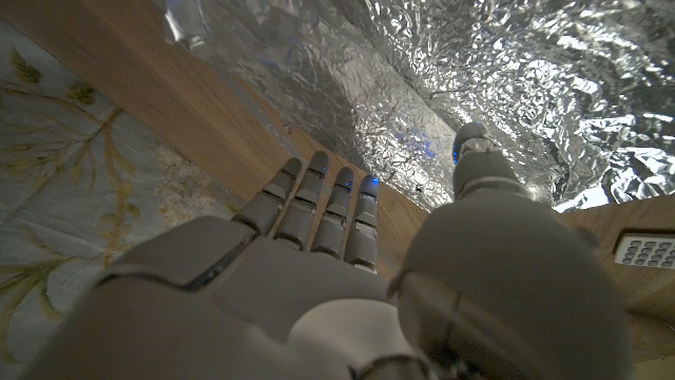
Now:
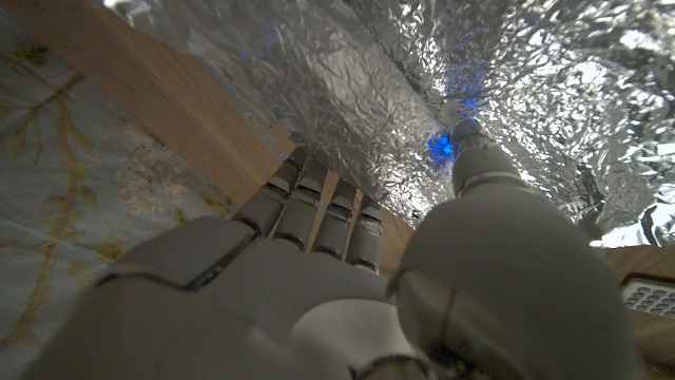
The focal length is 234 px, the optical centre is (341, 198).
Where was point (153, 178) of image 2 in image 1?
[185, 192]
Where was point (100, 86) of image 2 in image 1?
[137, 115]
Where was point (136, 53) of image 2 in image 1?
[173, 84]
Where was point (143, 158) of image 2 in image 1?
[175, 175]
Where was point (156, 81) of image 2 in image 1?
[188, 106]
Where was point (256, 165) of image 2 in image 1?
[276, 170]
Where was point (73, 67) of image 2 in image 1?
[114, 101]
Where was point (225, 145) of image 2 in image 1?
[247, 155]
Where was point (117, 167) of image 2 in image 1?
[155, 185]
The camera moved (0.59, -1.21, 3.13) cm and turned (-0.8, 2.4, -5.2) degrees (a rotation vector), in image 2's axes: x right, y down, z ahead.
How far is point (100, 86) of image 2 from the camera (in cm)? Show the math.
In image 1: (137, 115)
Lens distortion: small, but non-square pixels can throw off triangulation
Estimated depth ≈ 30.5 cm
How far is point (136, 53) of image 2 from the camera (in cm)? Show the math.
In image 1: (173, 84)
Lens distortion: small, but non-square pixels can throw off triangulation
Estimated depth ≈ 21.9 cm
